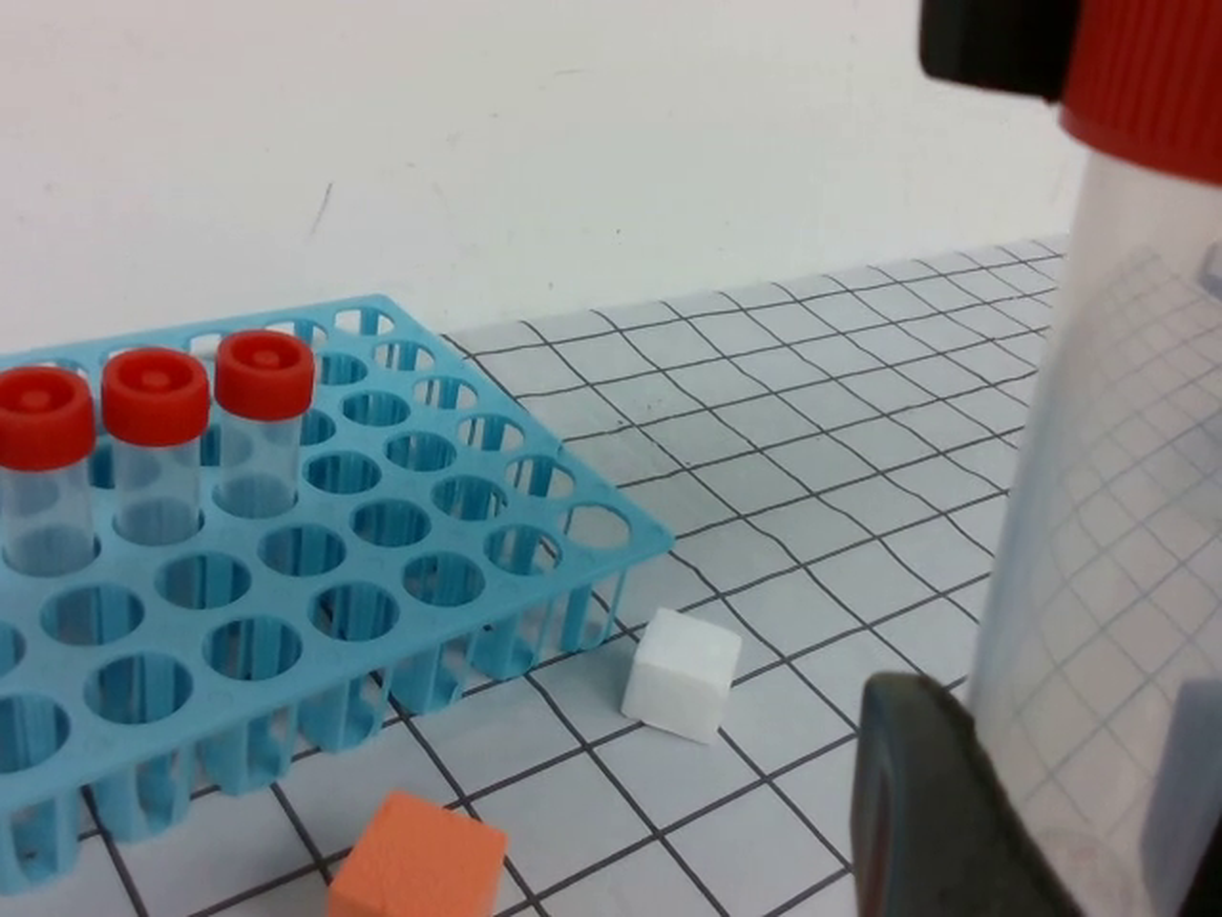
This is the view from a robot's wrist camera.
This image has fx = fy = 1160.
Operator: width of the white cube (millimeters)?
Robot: 33 mm
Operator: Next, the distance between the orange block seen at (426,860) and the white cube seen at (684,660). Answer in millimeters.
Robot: 127 mm
